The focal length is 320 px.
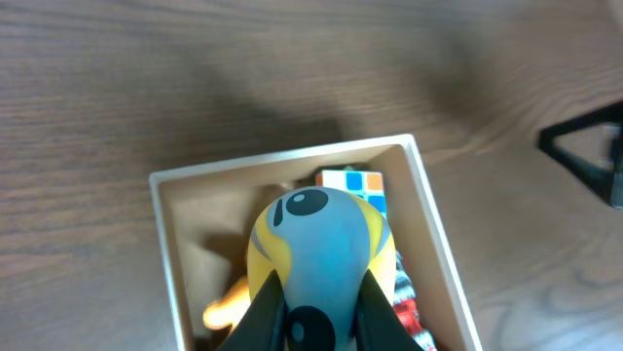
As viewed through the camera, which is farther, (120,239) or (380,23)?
(380,23)

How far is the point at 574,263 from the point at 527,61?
1.016ft

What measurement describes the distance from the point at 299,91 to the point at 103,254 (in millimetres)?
236

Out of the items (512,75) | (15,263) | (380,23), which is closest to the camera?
(15,263)

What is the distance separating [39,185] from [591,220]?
2.129 ft

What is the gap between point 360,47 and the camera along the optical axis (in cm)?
39.0

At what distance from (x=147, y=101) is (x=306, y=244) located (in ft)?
0.870

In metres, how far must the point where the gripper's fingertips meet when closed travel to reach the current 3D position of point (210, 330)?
0.204

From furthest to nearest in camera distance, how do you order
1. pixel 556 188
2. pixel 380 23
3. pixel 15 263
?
pixel 556 188
pixel 380 23
pixel 15 263

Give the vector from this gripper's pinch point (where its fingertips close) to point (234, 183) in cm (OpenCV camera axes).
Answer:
(-6.5, -2.7, 17.0)

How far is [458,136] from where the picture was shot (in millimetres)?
407

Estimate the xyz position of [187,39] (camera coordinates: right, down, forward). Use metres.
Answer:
(-0.127, -0.137, 0.316)

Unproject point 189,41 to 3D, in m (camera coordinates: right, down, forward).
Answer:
(-0.125, -0.135, 0.316)

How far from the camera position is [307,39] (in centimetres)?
36.6

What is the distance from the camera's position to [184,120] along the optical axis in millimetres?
295

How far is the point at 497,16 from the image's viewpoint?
1.657ft

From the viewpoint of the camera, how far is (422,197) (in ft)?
0.783

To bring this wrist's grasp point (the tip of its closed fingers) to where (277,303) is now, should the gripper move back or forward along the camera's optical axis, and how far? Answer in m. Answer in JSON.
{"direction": "back", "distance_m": 0.022}

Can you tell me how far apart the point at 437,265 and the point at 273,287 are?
0.192 meters

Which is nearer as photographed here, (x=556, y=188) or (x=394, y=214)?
(x=394, y=214)

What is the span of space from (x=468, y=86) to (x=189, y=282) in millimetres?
422

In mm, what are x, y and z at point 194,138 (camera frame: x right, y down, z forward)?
(-111, -34, 293)

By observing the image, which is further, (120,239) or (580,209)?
(580,209)

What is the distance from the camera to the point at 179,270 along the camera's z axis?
0.824 ft

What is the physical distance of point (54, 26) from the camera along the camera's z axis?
0.277 metres

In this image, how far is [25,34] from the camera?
0.878ft

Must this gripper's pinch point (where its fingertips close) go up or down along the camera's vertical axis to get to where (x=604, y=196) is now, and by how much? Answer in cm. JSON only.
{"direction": "up", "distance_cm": 2.1}
